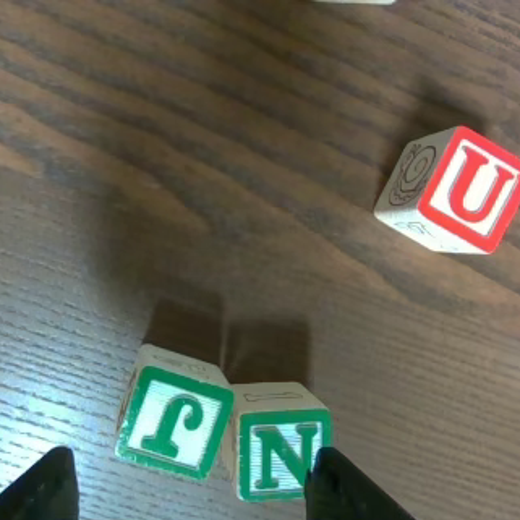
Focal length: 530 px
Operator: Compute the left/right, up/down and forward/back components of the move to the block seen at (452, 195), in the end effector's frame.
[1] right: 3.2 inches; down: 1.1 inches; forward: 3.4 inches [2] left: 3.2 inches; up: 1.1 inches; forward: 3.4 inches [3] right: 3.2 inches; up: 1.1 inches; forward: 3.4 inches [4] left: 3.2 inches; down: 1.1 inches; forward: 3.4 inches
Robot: 3
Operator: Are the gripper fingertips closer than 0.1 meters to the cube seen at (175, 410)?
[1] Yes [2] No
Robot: 1
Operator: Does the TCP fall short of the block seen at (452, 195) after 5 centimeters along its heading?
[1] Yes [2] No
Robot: 1
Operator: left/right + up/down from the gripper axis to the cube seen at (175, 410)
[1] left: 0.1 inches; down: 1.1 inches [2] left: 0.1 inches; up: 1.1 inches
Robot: 1
